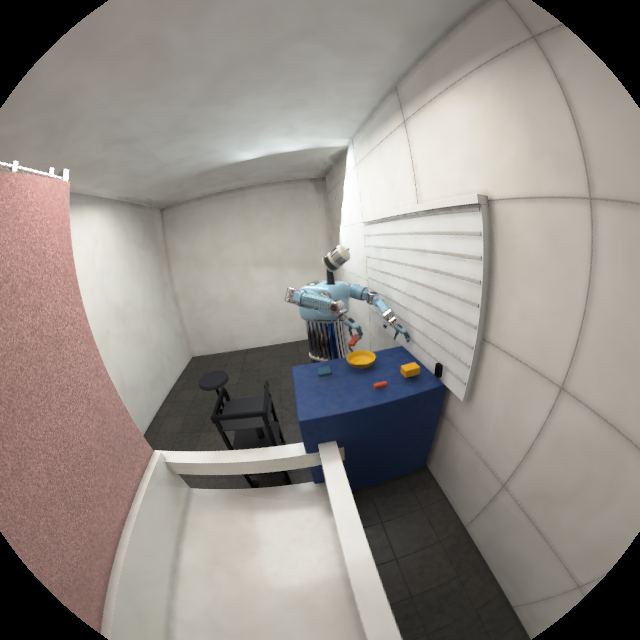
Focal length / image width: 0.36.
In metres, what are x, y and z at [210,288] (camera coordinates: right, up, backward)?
(-1.802, 0.518, -3.489)

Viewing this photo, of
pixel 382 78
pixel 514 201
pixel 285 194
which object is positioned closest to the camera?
pixel 514 201

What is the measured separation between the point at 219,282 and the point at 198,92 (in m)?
3.003

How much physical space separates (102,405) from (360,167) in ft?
8.577

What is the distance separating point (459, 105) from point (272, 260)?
3263mm

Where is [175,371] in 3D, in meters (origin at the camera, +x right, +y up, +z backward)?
(-2.254, -0.803, -3.059)

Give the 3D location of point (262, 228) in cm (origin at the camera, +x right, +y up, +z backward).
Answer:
(-89.6, 142.6, -333.6)

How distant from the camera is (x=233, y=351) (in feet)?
12.702

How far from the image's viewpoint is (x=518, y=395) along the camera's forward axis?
653mm

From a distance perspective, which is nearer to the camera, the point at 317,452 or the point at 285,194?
the point at 317,452

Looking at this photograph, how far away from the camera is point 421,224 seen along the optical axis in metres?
1.119

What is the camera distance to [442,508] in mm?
1048

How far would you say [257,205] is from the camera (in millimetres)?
3204

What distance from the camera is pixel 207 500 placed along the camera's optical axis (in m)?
1.099

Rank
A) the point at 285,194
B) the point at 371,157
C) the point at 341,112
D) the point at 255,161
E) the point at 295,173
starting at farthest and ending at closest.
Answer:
the point at 285,194
the point at 295,173
the point at 255,161
the point at 371,157
the point at 341,112

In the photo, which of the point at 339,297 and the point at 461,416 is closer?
the point at 461,416

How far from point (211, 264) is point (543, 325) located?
3904 mm

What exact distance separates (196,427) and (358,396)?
6.428ft

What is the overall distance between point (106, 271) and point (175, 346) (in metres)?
1.786

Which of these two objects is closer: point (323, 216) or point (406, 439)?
point (406, 439)

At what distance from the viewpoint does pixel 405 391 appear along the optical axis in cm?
115.3

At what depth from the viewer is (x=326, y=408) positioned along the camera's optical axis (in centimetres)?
111.9

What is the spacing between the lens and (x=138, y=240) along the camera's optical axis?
2.336 metres
